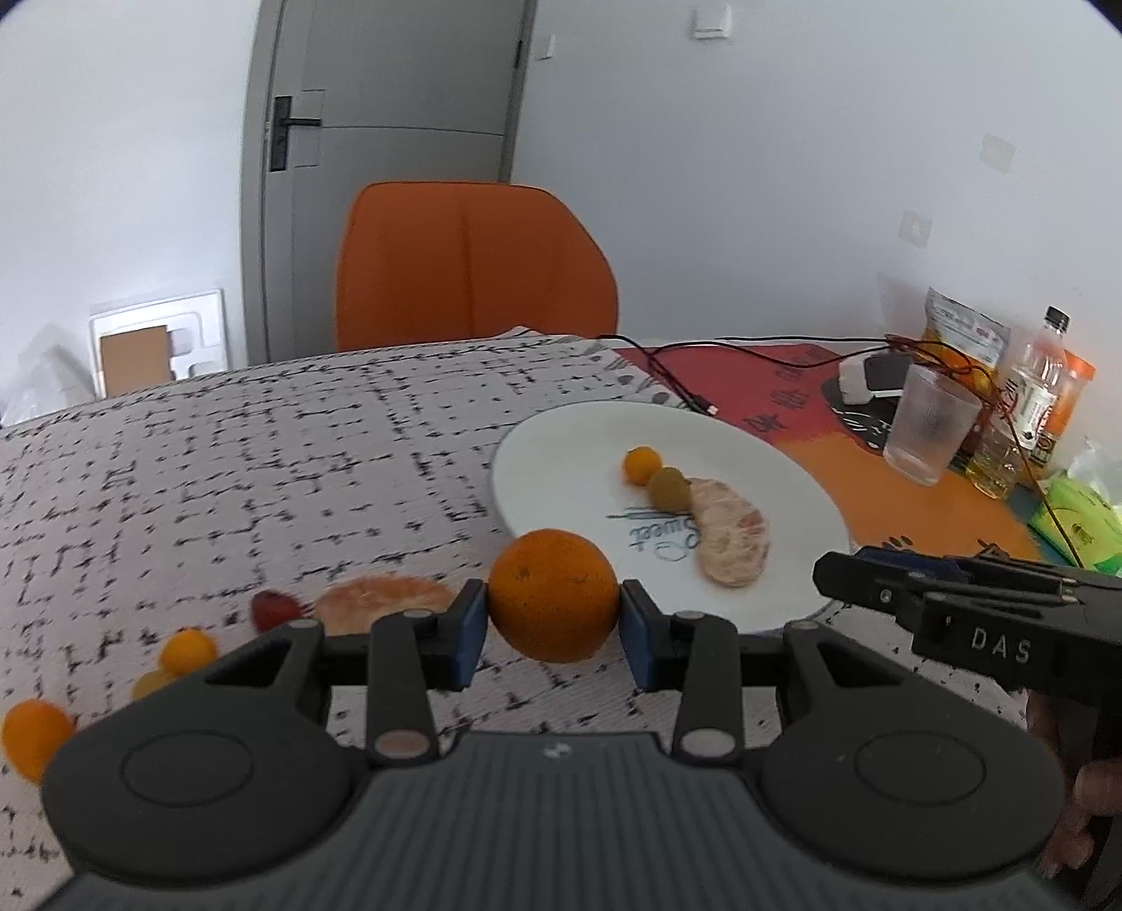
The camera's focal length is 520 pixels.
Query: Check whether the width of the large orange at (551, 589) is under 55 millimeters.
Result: Yes
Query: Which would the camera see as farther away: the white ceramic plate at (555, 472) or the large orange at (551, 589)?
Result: white ceramic plate
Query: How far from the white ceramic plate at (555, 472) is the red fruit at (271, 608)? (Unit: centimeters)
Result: 18.0
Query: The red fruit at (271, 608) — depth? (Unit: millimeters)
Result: 195
